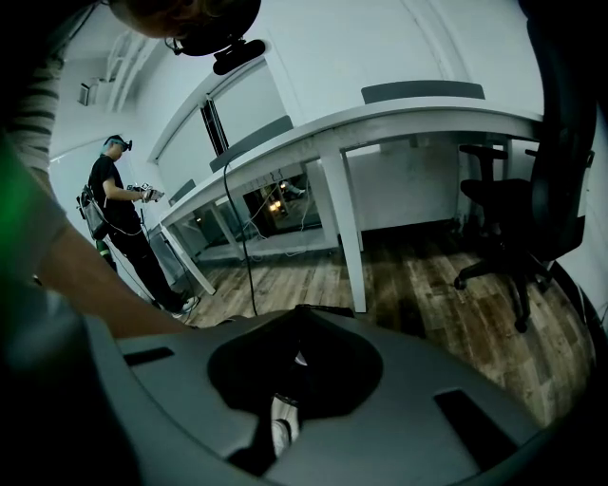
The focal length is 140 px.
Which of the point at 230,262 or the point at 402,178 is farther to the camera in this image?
the point at 230,262

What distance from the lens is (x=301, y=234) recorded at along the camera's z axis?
1456mm

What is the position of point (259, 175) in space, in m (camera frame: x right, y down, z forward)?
(-0.128, -0.201, 0.405)

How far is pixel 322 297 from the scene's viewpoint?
2.591 ft

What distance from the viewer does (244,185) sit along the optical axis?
2.857 ft

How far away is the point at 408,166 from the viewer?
0.73 m

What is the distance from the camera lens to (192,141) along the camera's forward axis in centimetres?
116.2

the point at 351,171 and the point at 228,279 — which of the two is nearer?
the point at 351,171

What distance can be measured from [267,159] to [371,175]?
755mm

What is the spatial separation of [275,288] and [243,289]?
302mm

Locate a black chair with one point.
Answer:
(513, 217)

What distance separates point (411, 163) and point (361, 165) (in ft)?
1.08

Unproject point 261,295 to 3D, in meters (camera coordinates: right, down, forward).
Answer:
(-0.282, 0.381, 0.955)

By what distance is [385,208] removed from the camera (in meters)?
0.92

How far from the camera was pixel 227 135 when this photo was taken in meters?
1.10

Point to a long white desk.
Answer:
(427,119)

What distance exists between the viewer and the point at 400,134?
0.795 ft

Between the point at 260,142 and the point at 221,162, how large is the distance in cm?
40.0
